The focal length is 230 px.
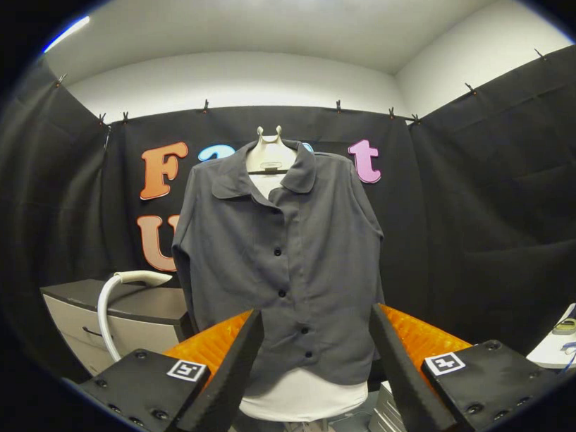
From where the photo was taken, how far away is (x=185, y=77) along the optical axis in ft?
4.683

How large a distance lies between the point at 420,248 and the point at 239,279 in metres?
1.052

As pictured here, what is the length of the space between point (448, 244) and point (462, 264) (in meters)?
0.152

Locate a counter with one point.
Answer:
[555,353]

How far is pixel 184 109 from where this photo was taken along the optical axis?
1.247m

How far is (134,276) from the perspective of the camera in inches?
23.66

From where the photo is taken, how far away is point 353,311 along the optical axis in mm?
435

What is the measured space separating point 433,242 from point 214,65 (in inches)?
89.00

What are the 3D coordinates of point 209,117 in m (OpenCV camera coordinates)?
(-0.485, -0.665, 1.201)

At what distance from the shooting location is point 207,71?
4.878 feet

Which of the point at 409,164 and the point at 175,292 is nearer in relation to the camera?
the point at 175,292

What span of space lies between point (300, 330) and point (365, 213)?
1.049 ft

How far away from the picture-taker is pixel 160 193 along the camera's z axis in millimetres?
1119

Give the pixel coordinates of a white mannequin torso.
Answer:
(302,395)

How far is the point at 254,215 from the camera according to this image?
48.6 centimetres

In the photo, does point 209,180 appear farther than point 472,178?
No

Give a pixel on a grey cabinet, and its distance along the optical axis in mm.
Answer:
(139, 318), 394 mm

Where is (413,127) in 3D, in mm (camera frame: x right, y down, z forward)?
(802, -672, 1245)

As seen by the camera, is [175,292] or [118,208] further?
[118,208]

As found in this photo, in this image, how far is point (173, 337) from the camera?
38.9 centimetres

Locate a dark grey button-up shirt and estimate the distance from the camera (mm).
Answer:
(288, 265), 459 mm
